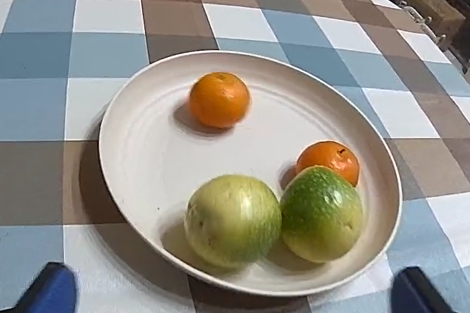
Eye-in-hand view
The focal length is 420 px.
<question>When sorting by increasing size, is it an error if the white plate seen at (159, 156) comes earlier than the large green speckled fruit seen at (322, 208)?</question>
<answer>Yes</answer>
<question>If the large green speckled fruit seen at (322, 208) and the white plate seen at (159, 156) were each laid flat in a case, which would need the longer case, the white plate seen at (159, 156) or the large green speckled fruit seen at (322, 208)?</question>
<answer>The white plate</answer>
